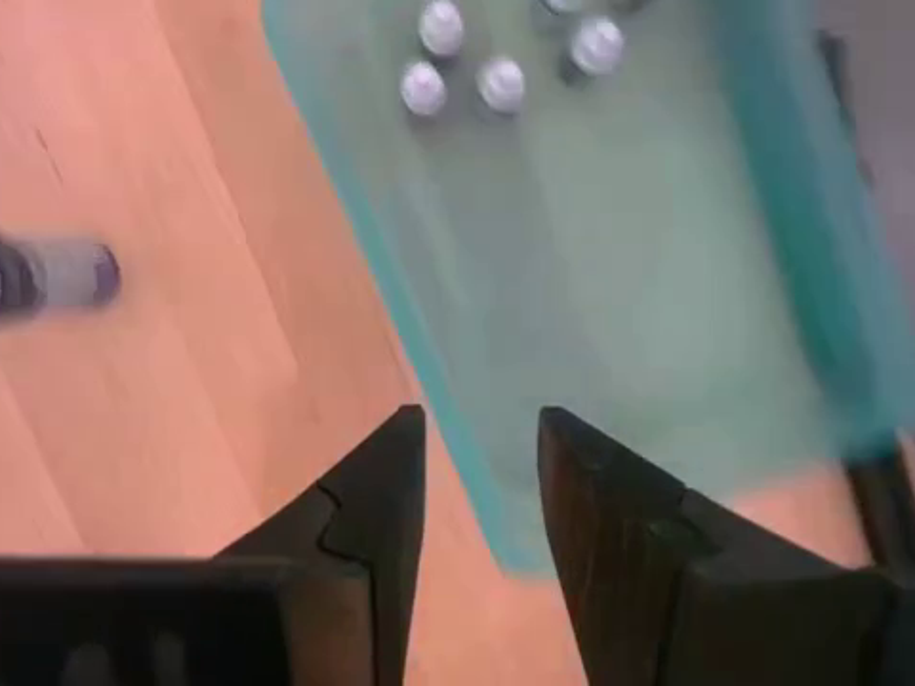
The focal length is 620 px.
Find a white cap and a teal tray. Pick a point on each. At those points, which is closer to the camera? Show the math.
White cap: at (498, 79), depth ≈ 25.2 cm
Teal tray: at (633, 273), depth ≈ 30.0 cm
Depths: 25.2 < 30.0
Closer: white cap
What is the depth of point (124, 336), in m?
0.307
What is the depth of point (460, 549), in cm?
32.1
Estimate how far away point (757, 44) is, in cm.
26.0
